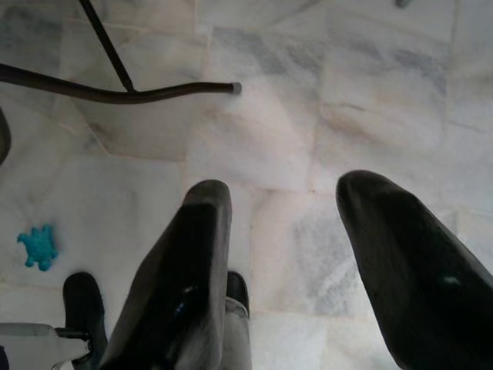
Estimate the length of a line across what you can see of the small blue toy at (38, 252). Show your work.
Physical size ~ 9.1 cm
Opposite edges: (32, 227), (43, 271)
Apparent size = sqrt((43 - 32)**2 + (271 - 227)**2) = 45 px
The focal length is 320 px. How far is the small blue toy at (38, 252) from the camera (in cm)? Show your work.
Distance from the camera = focal length * physical size / apparent size = 320 * 9.1 / 45 = 64.7 cm
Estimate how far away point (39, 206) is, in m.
0.661
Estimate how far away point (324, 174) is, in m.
0.682
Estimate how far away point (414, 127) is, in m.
0.705
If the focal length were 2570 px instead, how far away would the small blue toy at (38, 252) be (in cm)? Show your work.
Distance from the camera = focal length * physical size / apparent size = 2570 * 9.1 / 45 = 519.7 cm
